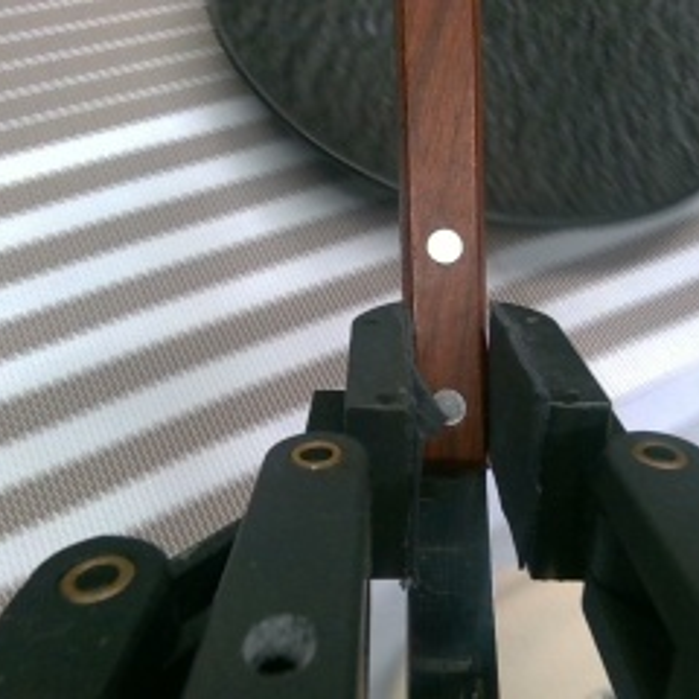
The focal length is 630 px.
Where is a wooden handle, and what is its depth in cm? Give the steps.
Pixel: (438, 161)
Opposite edges: (402, 235), (480, 233)
Apparent span = sqrt((480 - 402)**2 + (235 - 233)**2) = 78 px
True span ~ 1.2 cm
Distance = focal length * true span / apparent span = 630 * 1.2 / 78 = 9.7 cm
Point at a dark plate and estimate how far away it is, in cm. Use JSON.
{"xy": [621, 80], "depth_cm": 23.8}
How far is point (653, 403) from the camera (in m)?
0.194
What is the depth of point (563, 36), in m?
0.248
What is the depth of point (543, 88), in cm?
23.3
